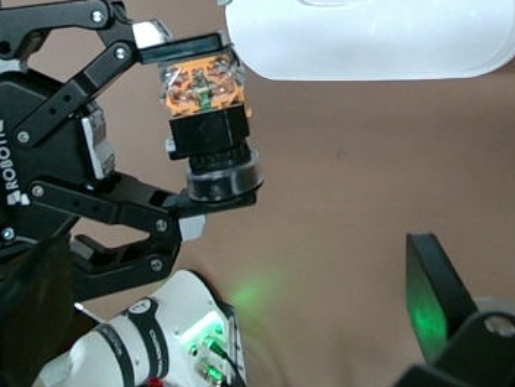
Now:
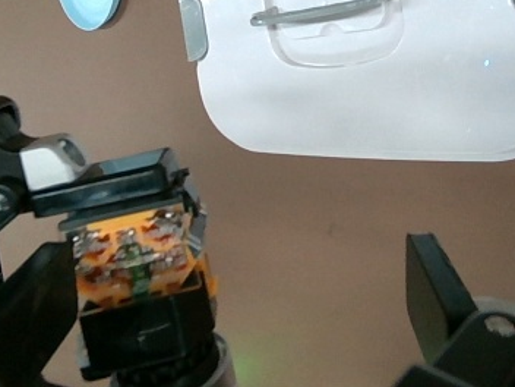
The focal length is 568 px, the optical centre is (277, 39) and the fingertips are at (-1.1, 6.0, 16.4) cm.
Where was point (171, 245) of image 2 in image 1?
[225, 79]
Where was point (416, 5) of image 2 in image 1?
out of view
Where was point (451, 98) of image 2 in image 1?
[432, 28]
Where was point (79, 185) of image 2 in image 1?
[168, 45]
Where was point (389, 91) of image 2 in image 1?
[384, 24]
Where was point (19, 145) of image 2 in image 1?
[130, 22]
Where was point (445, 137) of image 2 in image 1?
[426, 59]
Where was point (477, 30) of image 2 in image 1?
out of view
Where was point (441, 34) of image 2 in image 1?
out of view
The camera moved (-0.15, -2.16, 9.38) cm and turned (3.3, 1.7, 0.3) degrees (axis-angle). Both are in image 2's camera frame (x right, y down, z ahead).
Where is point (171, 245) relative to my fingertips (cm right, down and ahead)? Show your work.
Same point in image 1: (225, 79)
Lens distortion: small
With the camera's turn undone = (225, 79) rotated by (-3.3, -1.7, -0.3) degrees = (208, 113)
Parallax in y = 113 - 245 = -132 px
Pixels from centre = 113 - 39 = 74 px
Depth = (focal length * move down - pixels from centre * move ahead) / parallax = (568 * (-2.16) - 74 * 9.38) / (-132) = (-1226.88 - 694.12) / (-132) = -1921 / (-132) = 14.6 cm
Right of the camera = (x - centre x) * depth / focal length = (171 - 277) * 14.6 / 568 = -2.7 cm
Down from the camera = (y - centre y) * depth / focal length = (245 - 39) * 14.6 / 568 = 5.3 cm
Offset = (right, down, depth) - fingertips = (-2.7, 5.3, 14.6) - (-1.1, 6.0, 16.4) = (-1.6, -0.7, -1.8) cm
Between the fingers? yes
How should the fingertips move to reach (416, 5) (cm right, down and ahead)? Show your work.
Same point in image 1: out of view, so can't triangulate
Depth ~ 38.2 cm
Right of the camera = (x - centre x) * depth / focal length = (416 - 277) * 38.2 / 568 = 9.3 cm
Down from the camera = (y - centre y) * depth / focal length = (5 - 39) * 38.2 / 568 = -2.3 cm
Offset = (right, down, depth) - fingertips = (9.3, -2.3, 38.2) - (-1.1, 6.0, 16.4) = (10.4, -8.3, 21.8) cm
Between the fingers? no
